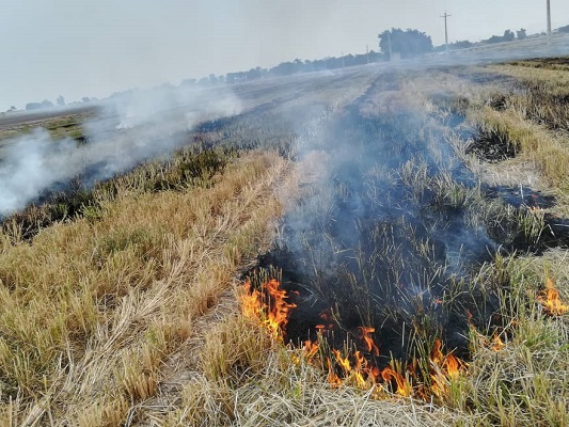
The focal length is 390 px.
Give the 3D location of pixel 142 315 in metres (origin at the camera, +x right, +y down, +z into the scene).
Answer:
(-1.63, 1.17, 4.45)

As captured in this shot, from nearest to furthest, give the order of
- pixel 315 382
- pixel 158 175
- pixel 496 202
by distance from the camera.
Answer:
pixel 315 382 < pixel 496 202 < pixel 158 175

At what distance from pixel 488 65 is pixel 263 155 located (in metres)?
42.6

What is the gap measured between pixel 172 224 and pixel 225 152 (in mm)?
8363

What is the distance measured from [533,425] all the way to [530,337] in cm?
83

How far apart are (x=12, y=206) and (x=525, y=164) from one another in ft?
39.8

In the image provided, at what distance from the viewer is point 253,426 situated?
285 cm

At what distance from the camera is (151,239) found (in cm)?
620

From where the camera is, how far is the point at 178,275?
545 centimetres

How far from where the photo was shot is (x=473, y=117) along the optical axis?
1447 cm

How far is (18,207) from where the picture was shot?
31.0ft

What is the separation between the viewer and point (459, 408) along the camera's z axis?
281 cm

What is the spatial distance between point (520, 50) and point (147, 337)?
80.8 metres

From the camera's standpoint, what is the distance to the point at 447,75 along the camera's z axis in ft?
130

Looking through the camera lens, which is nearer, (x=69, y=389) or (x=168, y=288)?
(x=69, y=389)

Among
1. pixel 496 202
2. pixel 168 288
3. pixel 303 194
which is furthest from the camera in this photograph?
pixel 303 194

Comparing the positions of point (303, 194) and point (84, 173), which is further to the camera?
point (84, 173)

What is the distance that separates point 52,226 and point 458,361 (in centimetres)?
761

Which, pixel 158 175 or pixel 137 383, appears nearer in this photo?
pixel 137 383

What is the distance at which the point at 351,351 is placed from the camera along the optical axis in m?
3.58

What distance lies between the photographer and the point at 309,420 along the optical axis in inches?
111

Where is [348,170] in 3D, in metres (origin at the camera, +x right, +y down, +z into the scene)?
(1.62, -1.10, 10.04)

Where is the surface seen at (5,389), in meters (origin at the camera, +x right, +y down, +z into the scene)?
(-2.41, 1.52, 3.31)
